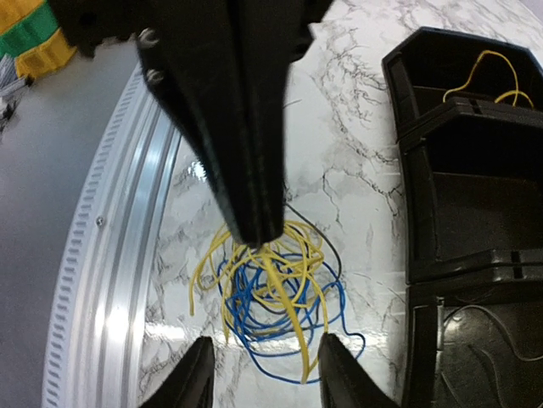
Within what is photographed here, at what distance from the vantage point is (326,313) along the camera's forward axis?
0.201 m

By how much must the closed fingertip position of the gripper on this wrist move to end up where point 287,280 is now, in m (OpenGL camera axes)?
(0.016, -0.008, -0.123)

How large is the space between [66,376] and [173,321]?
0.465ft

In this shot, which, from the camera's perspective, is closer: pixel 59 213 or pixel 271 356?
pixel 271 356

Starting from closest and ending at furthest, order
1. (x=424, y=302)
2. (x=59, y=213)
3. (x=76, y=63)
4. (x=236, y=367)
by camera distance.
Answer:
(x=424, y=302), (x=236, y=367), (x=59, y=213), (x=76, y=63)

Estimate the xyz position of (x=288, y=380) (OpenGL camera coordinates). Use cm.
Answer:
(1.8, -12.9, -18.5)

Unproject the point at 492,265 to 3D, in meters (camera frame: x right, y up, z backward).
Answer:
(0.127, -0.036, -0.126)

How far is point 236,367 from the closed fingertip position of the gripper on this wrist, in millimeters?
127

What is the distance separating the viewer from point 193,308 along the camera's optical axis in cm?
22.3

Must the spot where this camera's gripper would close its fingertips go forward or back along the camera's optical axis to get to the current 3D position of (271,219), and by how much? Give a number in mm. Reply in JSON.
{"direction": "back", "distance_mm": 24}

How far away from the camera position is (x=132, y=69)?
16.57 inches

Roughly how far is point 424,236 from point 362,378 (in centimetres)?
14.7

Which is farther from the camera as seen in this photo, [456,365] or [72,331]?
[72,331]

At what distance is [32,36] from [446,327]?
0.810 meters

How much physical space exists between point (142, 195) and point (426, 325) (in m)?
0.277

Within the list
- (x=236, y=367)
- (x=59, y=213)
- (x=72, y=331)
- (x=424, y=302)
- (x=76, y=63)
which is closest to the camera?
(x=424, y=302)

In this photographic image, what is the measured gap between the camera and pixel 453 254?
20.2 cm

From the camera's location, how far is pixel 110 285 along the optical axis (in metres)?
0.246

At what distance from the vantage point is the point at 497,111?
0.555ft

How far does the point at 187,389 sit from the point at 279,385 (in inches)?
6.10

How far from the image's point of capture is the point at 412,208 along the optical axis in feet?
0.641

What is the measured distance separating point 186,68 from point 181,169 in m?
0.247

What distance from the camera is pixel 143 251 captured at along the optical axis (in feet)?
0.844

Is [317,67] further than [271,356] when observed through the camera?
Yes

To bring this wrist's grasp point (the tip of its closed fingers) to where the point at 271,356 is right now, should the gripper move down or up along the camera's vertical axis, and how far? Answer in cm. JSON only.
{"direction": "down", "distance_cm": 6.2}

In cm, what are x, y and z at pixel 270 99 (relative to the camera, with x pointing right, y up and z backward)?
(0.1, 2.2, -6.2)

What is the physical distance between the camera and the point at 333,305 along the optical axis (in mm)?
206
